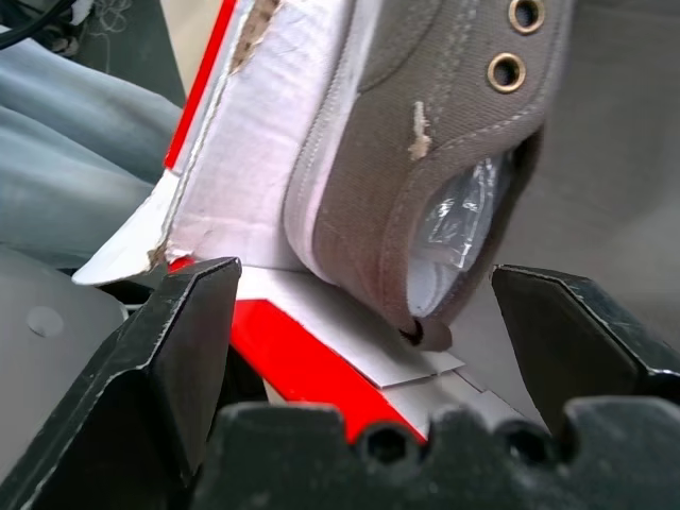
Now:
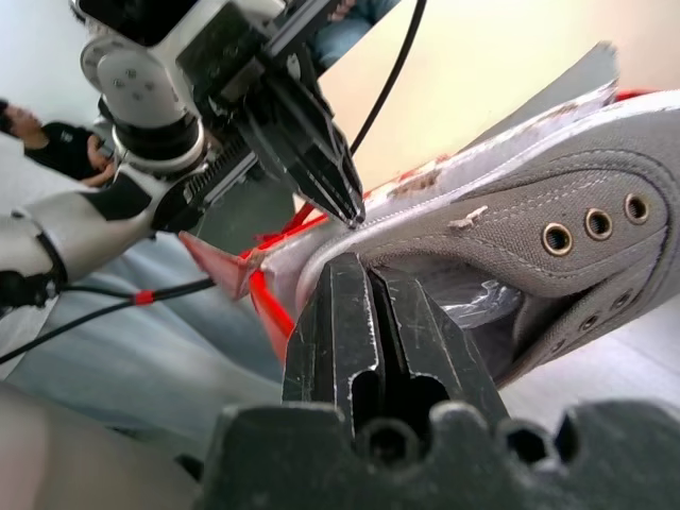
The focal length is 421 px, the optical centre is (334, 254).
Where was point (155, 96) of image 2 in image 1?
out of view
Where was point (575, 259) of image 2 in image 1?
moved
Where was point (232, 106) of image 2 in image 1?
out of view
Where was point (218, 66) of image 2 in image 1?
out of view
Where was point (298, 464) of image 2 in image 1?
on the gripper
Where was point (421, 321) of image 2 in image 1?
on the gripper
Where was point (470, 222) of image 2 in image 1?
moved
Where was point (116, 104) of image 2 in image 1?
out of view
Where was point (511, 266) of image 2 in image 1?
moved
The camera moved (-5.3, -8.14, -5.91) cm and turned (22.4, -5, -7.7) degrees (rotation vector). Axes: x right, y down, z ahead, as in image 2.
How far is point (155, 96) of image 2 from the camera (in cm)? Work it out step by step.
Same point in image 1: out of view, so can't triangulate
Estimated depth ≈ 23.6 cm
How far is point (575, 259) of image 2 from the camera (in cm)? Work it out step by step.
Same point in image 1: it moved, so can't triangulate
Estimated depth ≈ 10.2 cm
